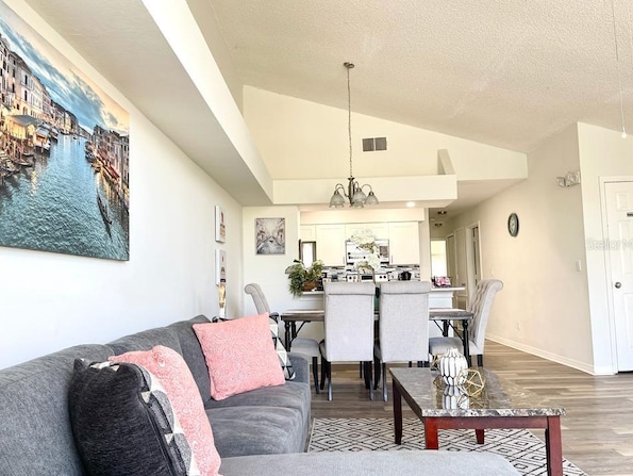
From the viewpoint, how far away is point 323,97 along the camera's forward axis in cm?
595

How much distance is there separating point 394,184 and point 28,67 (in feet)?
15.4

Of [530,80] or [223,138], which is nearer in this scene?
[223,138]

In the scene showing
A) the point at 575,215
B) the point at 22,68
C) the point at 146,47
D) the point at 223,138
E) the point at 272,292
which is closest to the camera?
the point at 22,68

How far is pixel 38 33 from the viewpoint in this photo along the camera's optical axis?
169 centimetres

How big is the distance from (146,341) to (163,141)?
161 centimetres

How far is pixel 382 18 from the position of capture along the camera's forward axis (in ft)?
12.3

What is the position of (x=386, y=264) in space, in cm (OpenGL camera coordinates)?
(118, -45, -758)

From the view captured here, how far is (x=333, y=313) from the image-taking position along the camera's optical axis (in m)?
3.98

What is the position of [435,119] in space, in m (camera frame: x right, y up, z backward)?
(1.49, 1.48, -5.69)

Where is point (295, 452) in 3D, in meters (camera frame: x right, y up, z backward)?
(-0.09, -0.92, -1.93)

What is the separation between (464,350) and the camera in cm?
416

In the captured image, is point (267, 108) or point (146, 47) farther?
point (267, 108)

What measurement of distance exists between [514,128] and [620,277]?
6.53 ft

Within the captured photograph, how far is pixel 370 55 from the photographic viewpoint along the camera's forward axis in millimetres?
4437

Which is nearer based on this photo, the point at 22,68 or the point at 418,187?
the point at 22,68

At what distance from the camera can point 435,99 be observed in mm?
5097

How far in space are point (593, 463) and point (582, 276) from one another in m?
2.92

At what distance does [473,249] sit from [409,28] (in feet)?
18.8

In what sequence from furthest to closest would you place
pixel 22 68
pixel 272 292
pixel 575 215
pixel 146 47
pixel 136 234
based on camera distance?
pixel 272 292 > pixel 575 215 > pixel 136 234 > pixel 146 47 > pixel 22 68

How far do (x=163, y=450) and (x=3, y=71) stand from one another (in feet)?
4.33

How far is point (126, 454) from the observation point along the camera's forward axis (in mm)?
999

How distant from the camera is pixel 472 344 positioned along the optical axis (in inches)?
168
